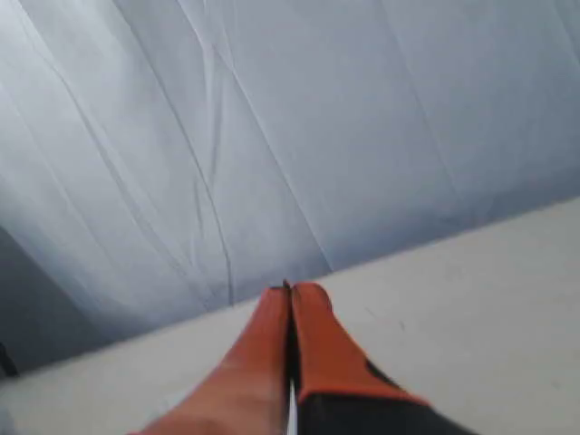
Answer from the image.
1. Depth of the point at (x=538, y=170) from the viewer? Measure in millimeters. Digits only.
649
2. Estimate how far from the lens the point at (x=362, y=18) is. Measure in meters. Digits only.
0.611
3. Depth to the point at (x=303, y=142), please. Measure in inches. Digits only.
27.1
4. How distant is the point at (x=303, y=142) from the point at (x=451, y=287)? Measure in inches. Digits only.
12.0
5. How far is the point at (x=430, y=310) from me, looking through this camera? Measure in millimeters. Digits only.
494
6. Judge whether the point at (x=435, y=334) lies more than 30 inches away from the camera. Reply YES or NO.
NO
